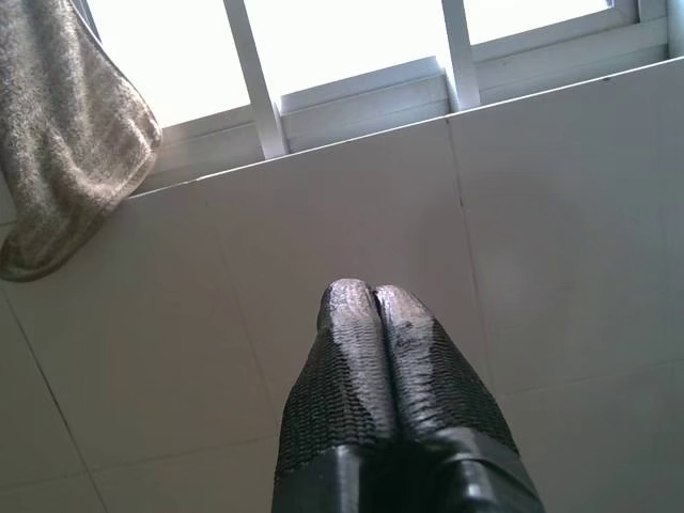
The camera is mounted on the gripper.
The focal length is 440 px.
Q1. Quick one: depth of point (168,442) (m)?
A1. 0.388 metres

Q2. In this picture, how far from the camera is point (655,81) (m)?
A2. 0.298 metres

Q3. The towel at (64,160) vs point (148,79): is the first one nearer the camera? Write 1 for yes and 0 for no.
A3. 1

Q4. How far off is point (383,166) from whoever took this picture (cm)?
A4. 32.0 centimetres

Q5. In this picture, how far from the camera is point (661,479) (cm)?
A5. 37.4 centimetres

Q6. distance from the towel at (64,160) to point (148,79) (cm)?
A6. 13.4 centimetres

